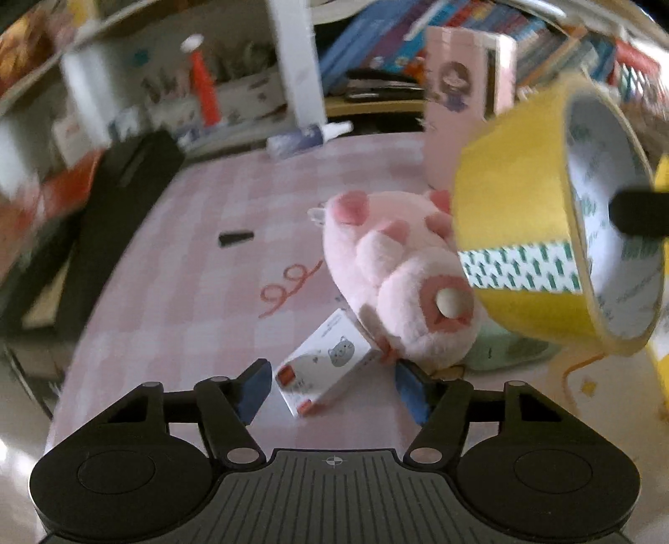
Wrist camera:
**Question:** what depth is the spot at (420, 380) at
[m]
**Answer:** 0.102 meters

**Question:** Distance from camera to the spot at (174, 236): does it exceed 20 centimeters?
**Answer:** yes

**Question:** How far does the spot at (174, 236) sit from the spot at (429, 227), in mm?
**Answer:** 261 millimeters

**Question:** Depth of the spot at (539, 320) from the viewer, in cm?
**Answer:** 6.8 centimeters

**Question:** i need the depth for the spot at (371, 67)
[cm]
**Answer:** 40.2 centimeters

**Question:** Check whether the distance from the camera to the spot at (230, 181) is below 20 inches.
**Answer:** yes

